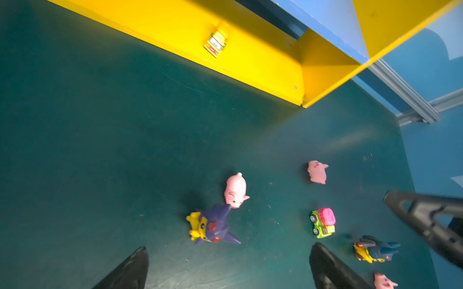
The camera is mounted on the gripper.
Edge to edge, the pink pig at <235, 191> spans 0.033 m.
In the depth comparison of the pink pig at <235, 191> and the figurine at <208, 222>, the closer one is the figurine.
